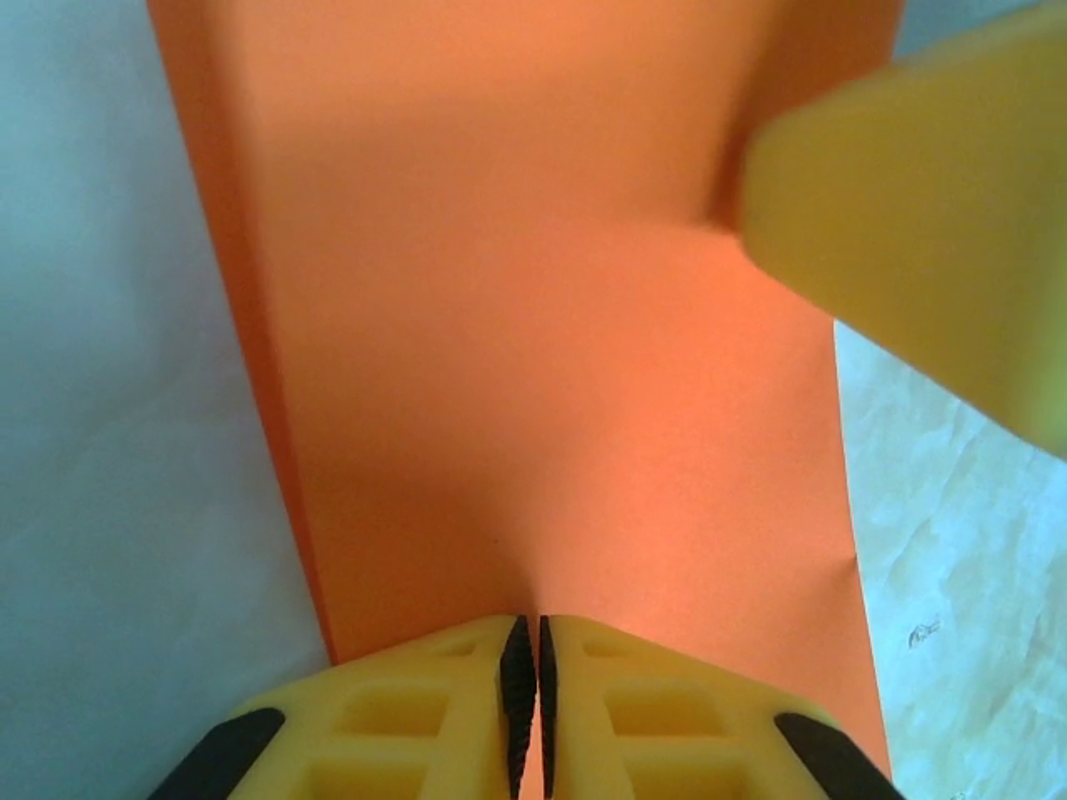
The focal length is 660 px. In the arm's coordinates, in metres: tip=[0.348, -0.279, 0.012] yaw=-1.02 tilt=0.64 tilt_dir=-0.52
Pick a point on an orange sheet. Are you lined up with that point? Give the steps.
Orange sheet: pixel (539, 395)
Spot straight below the gripper: (526, 643)
Offset right in the image: about 0.000 m
Offset up in the image: about 0.036 m
Image right, in the arm's axes = (cos(yaw), sin(yaw)) = (cos(-1.02), sin(-1.02)) = (0.523, -0.852)
Image up, in the arm's axes = (-sin(yaw), cos(yaw)) = (0.852, 0.523)
Move = offset right * image right + offset up * image up = 0.000 * (0.523, -0.852) + 0.036 * (0.852, 0.523) = (0.031, 0.019) m
New position = tip + move = (0.348, -0.279) + (0.031, 0.019) = (0.379, -0.260) m
Length of the move = sqrt(0.031^2 + 0.019^2) = 0.036 m
Lined up (within 0.02 m)? 0.036 >= 0.02, so no
